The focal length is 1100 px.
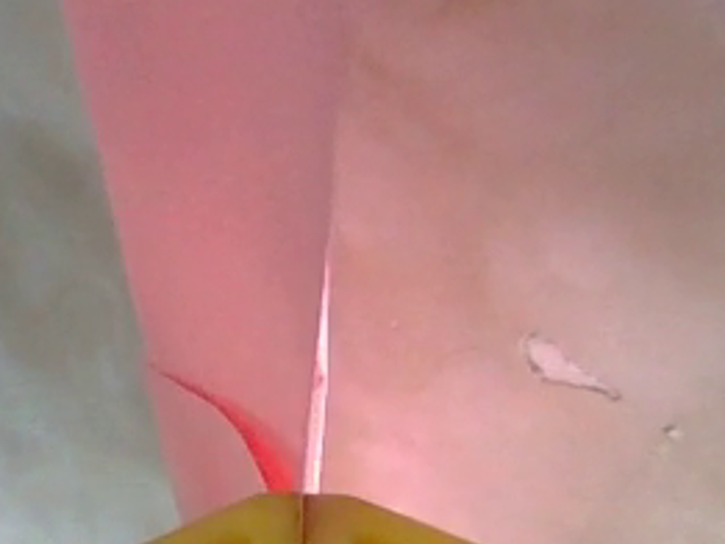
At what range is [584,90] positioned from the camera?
0.369 feet

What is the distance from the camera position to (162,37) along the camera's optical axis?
15.6 cm

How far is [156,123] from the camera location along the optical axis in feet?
0.544

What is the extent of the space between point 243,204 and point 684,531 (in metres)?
0.073

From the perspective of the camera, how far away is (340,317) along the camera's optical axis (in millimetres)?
156

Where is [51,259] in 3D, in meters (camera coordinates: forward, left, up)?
(0.210, 0.061, 0.003)

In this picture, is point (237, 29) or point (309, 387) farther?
point (309, 387)

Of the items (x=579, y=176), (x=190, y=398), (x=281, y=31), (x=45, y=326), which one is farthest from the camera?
(x=45, y=326)

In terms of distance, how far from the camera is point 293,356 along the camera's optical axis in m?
0.168

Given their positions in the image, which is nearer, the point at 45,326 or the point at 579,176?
the point at 579,176

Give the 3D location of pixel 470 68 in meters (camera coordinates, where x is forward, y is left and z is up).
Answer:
(0.121, -0.012, 0.023)

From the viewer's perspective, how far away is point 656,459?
129mm

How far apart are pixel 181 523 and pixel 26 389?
0.053 meters

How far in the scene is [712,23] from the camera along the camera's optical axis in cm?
10.0

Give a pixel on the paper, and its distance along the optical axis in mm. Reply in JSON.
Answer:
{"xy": [198, 18], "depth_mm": 149}

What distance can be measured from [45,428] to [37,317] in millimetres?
33

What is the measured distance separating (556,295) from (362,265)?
3.1 centimetres

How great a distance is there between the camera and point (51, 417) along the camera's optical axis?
24.3 centimetres
